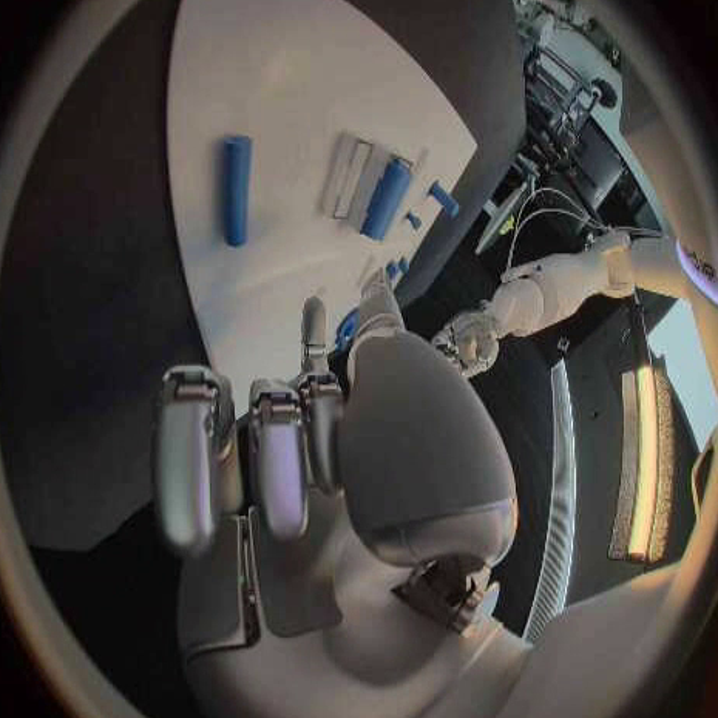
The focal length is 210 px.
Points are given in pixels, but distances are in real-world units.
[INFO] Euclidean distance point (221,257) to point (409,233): 27.8 cm
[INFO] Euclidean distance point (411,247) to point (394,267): 7.5 cm
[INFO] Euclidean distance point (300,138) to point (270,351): 19.9 cm
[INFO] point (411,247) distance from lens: 35.6 cm
